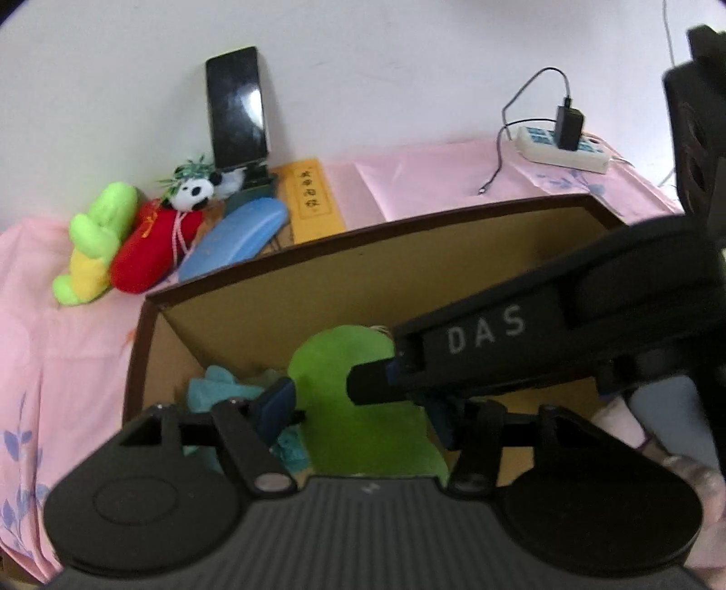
[INFO] measured distance the surface at (452, 38) to the surface at (595, 454): 53.3 cm
[INFO] the surface at (593, 212) depth from viewpoint: 21.5 cm
[INFO] the surface at (225, 415) ↔ the surface at (284, 191) distance: 38.9 cm
[INFO] the surface at (225, 415) rearward offset from the surface at (595, 454): 2.5 cm
[INFO] the surface at (123, 127) camera range: 33.6 cm
